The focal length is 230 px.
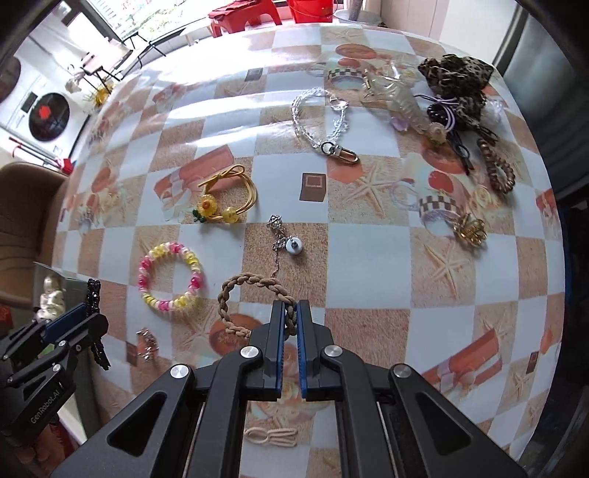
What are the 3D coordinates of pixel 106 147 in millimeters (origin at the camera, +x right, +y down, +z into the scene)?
(-287, -163, 243)

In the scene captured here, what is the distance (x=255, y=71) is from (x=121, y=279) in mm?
285

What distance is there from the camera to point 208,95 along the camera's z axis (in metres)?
0.216

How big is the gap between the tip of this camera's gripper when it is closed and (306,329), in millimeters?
41

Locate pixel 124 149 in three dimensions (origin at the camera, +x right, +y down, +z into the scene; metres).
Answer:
(-0.229, -0.142, 0.230)

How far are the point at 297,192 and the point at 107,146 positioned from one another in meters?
0.324

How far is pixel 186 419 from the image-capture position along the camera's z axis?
1.91 inches

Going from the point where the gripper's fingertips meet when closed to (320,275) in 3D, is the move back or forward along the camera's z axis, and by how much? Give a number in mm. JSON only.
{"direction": "forward", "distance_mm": 33}

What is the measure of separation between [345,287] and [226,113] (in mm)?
210

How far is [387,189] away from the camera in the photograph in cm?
16.5

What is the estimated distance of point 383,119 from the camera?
0.176 metres

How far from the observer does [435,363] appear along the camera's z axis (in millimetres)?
135

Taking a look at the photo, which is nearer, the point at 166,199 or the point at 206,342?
the point at 206,342

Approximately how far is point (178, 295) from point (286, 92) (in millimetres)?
228

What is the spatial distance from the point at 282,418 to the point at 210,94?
345 millimetres

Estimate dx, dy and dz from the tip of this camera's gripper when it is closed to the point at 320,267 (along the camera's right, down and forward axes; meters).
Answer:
(0.022, -0.024, 0.034)

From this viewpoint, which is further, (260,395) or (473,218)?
(473,218)

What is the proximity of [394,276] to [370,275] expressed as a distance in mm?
19

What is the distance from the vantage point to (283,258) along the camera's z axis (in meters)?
0.169

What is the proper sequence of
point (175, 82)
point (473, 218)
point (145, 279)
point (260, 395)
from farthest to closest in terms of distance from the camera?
point (175, 82)
point (145, 279)
point (473, 218)
point (260, 395)

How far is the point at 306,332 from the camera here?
86 millimetres

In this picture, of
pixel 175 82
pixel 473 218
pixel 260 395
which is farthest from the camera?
pixel 175 82

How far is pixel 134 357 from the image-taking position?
0.176m

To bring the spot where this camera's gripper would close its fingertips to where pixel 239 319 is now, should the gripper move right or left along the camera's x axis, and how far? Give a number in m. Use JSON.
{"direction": "left", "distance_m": 0.039}

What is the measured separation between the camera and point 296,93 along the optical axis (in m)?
0.195

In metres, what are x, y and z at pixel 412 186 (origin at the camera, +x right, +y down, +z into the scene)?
(0.102, -0.053, 0.162)
